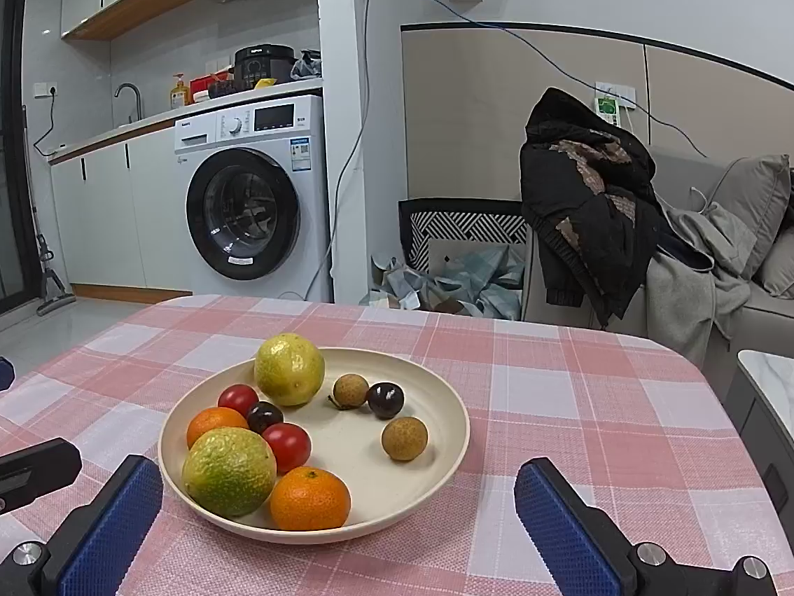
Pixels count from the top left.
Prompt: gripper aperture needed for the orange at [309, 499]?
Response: 3.9 cm

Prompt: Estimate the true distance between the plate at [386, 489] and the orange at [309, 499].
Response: 6.1 cm

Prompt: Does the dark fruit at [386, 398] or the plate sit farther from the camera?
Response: the dark fruit

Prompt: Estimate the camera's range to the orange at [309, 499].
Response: 19.3 cm

